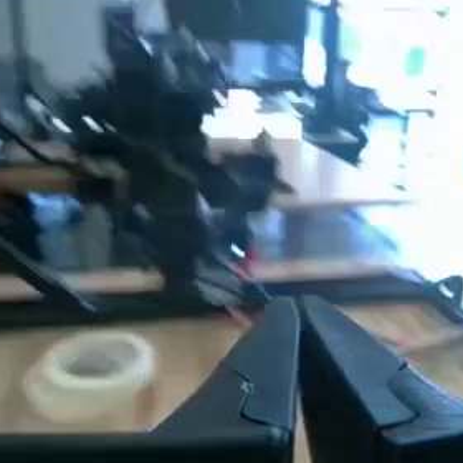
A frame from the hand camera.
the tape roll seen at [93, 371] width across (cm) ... 13
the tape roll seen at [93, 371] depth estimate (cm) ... 58
